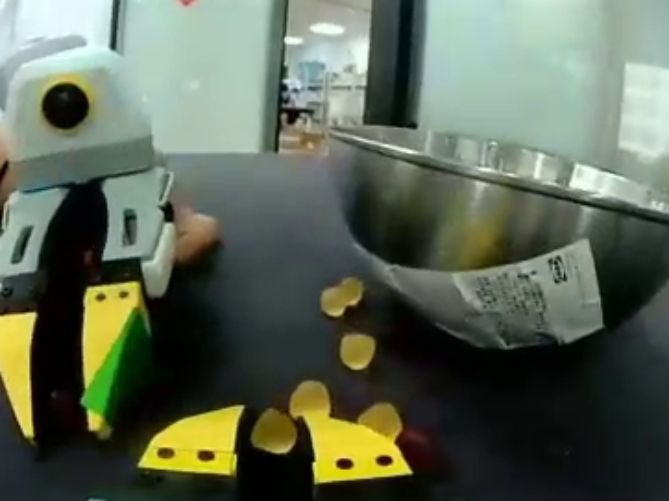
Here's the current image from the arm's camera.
1. Tell me the distance from the viewpoint to the bowl at x=514, y=226. Measure in cm.
It's about 10.7 cm away.
2. Say whether pixel x=69, y=442 is located less than 5.7 cm from the camera that shot this. Yes or no?
no
3. For this image, determine the depth of pixel x=231, y=219. Measure in cm.
The depth is 31.7 cm.
4. Camera distance of pixel x=189, y=15 in cm?
142.0 cm.
5. Could you estimate how far pixel x=538, y=172 is from the camera in cm?
Looks like 22.6 cm.
6. For pixel x=6, y=8 and pixel x=272, y=448, whose distance to the camera is larger?
That would be pixel x=6, y=8.
7. Please compute the straight-line distance between the bowl at x=514, y=226 and pixel x=34, y=426. Measure in cm.
Looks like 15.6 cm.
